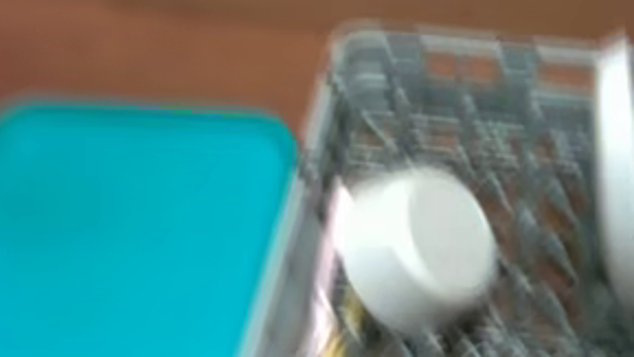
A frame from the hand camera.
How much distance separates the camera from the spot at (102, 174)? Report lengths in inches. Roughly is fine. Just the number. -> 26
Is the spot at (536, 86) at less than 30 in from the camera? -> yes
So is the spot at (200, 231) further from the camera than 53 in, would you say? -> no
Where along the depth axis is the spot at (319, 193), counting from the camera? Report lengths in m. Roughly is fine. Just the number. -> 0.52
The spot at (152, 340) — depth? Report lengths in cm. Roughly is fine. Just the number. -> 55
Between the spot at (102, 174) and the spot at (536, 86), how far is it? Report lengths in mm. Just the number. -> 391
